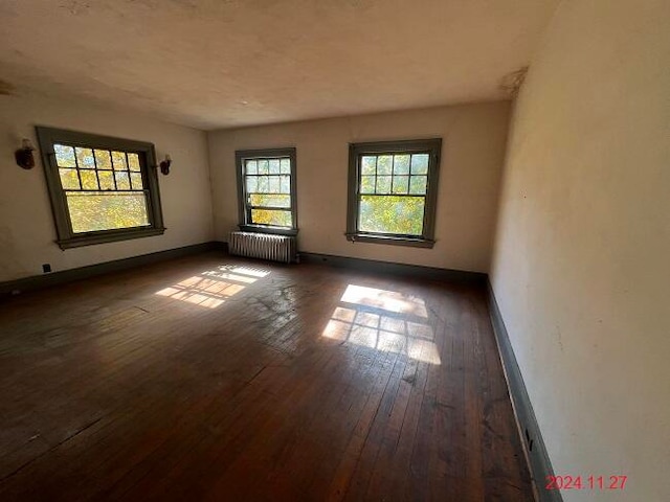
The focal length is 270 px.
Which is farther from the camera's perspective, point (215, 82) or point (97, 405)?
point (215, 82)

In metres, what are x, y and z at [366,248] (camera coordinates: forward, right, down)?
(4.79, 0.56, -0.05)

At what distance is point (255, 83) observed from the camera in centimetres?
310

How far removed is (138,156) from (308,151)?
2.97 m

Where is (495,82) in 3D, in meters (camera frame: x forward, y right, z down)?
(3.02, 1.78, -1.87)

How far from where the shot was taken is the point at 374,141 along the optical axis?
14.4 feet

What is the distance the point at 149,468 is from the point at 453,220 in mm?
4199

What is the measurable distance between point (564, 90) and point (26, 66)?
4625 millimetres

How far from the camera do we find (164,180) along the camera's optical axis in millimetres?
5160

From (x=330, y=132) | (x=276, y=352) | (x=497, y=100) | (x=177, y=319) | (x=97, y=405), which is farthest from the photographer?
(x=330, y=132)

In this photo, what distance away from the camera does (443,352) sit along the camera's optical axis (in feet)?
8.05

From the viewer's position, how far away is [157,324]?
2.87 metres

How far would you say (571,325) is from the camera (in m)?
1.19

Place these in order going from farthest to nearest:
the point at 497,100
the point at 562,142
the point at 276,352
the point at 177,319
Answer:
the point at 497,100, the point at 177,319, the point at 276,352, the point at 562,142

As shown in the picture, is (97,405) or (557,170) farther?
(97,405)

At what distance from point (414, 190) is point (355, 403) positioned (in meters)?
3.35

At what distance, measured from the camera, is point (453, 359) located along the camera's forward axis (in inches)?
93.1

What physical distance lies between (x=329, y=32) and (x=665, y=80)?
2.08 metres

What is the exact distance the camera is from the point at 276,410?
1794mm

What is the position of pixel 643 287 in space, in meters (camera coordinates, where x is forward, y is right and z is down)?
(0.75, 0.85, 0.10)

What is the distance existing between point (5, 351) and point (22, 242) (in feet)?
6.71

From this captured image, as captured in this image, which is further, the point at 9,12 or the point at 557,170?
the point at 9,12

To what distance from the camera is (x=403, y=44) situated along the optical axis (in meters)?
2.27
